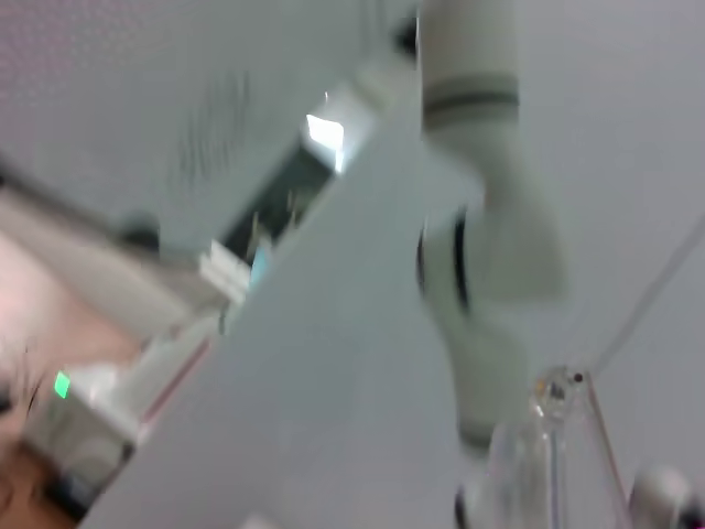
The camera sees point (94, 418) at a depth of 170.8 centimetres.
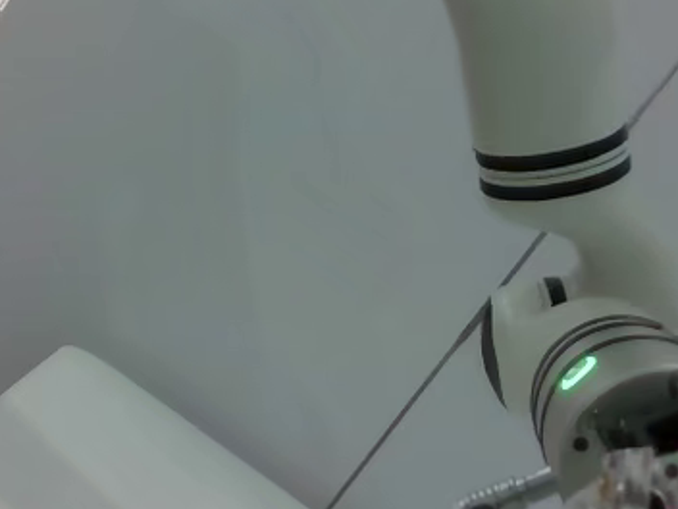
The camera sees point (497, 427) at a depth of 80.0 centimetres.
